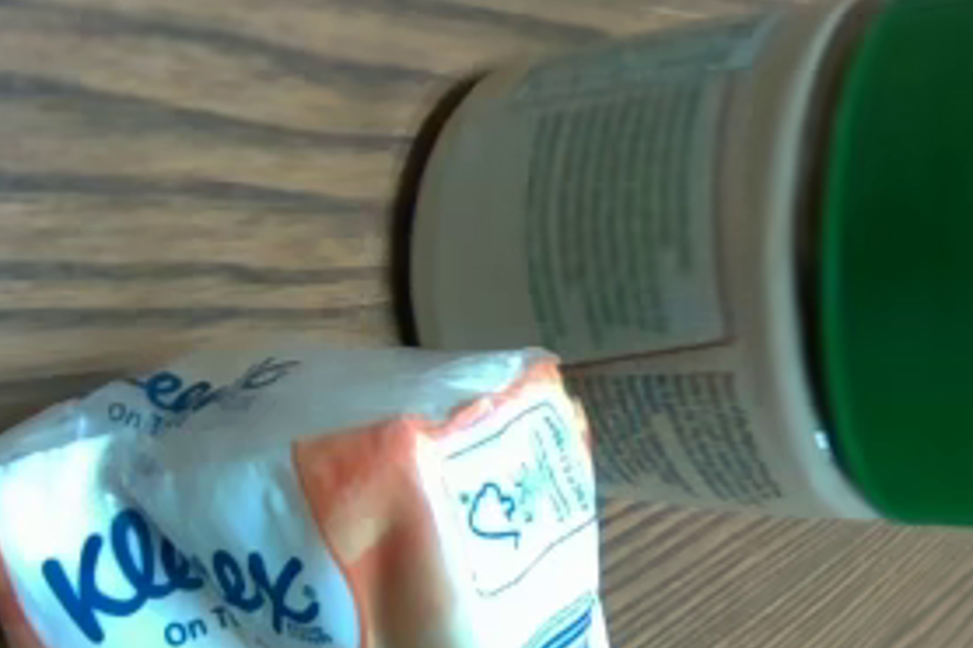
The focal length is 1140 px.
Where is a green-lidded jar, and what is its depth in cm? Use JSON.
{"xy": [803, 208], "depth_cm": 12.2}
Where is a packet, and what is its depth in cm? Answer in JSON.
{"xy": [285, 530], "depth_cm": 8.8}
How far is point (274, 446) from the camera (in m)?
0.09
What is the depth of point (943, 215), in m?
0.11
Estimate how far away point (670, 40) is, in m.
0.14
